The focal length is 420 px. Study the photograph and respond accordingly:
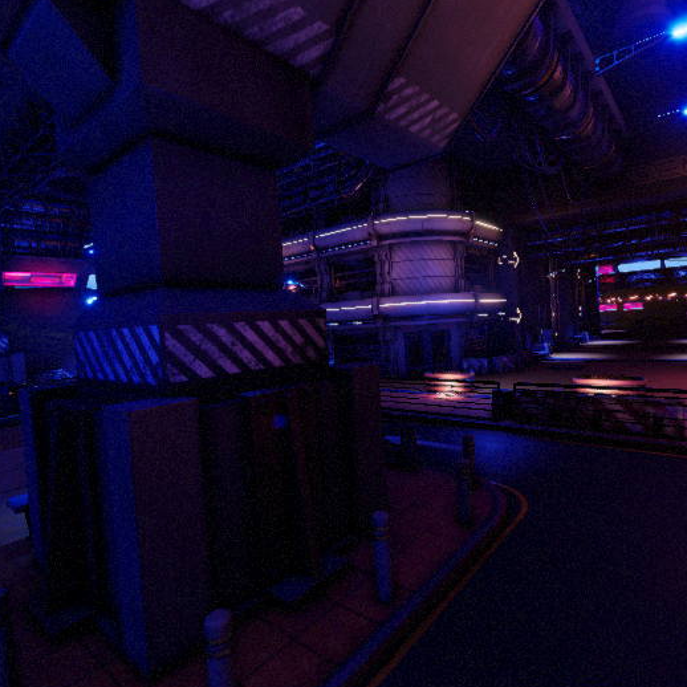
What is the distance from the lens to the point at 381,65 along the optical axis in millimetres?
7421

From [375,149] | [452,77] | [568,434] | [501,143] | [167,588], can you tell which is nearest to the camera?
[167,588]

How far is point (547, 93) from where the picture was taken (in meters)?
13.6

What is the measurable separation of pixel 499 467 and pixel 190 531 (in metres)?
7.41

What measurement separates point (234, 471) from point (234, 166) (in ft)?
13.9

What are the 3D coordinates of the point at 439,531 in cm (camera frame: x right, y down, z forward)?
(156, 300, 677)

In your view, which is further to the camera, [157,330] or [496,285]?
[496,285]

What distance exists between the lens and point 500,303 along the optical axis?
27221 millimetres

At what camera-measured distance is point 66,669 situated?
15.4 feet

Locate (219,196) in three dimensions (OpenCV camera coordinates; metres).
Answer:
(-1.73, -2.07, 6.06)

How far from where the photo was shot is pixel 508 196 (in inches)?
1073

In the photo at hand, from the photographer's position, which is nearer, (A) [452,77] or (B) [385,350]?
(A) [452,77]

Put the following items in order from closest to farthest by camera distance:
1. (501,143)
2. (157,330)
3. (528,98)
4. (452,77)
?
(157,330), (452,77), (528,98), (501,143)

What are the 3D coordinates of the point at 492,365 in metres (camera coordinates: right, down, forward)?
(8.55, 1.22, 23.73)

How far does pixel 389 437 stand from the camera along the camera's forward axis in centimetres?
1308

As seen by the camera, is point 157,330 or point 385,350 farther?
point 385,350

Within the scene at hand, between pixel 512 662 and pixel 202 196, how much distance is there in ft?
21.7

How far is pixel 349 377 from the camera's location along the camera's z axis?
21.8ft

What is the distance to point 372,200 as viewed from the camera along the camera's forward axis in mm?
25009

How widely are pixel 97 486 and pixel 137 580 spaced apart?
1.50 metres

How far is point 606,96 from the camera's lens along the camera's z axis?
17327 millimetres

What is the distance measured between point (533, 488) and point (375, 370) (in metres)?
4.38

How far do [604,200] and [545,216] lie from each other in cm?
335
